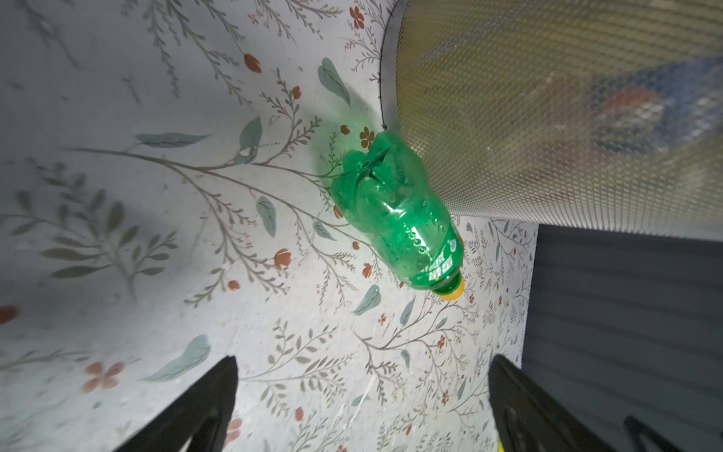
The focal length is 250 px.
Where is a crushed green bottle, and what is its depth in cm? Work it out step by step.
Location: (385, 198)
Endpoints: (374, 246), (439, 198)
Size in the image = sqrt((439 - 374)^2 + (246 - 198)^2) = 81 px
Actual size ≈ 5.3 cm
Distance from the camera = focal length * actual size / size in the image = 250 * 5.3 / 81 = 16.4 cm
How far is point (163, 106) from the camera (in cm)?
11.4
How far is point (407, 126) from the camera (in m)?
0.196
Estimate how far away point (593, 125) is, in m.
0.124
